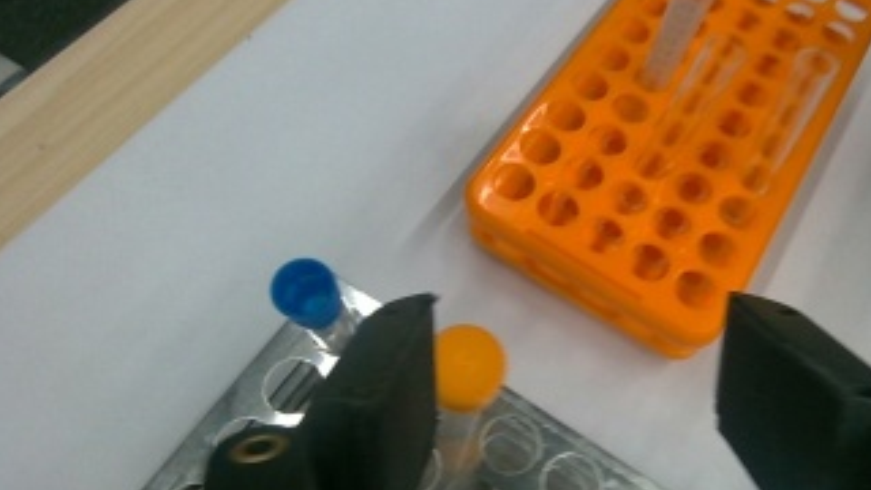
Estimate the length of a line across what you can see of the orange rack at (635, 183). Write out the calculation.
Real size ≈ 12.3 cm
Opposite edges: (567, 63), (796, 189)
Apparent size = √((796 - 567)² + (189 - 63)²) = 261 px
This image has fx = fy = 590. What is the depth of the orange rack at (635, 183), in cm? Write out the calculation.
Distance from the camera = focal length × real size / apparent size = 590 × 12.3 / 261 = 27.8 cm
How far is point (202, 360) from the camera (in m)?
0.267
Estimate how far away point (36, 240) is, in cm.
28.1
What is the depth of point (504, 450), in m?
0.191
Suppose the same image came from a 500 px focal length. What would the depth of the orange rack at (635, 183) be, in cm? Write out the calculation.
Distance from the camera = focal length × real size / apparent size = 500 × 12.3 / 261 = 23.6 cm
